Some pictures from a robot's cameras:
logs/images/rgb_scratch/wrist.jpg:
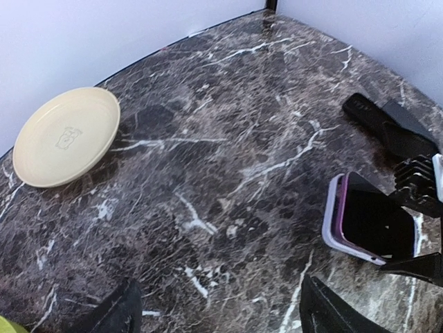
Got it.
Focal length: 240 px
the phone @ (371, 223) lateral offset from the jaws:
right by 5.9 inches
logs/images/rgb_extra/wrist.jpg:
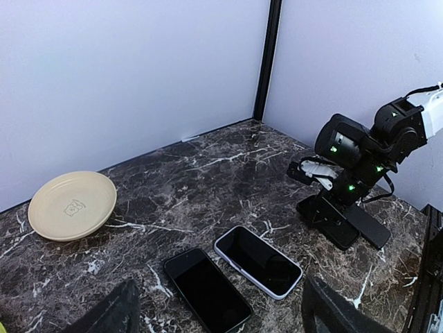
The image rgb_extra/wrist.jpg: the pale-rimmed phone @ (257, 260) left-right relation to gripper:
right
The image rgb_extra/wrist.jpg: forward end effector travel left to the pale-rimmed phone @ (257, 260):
8.5 inches
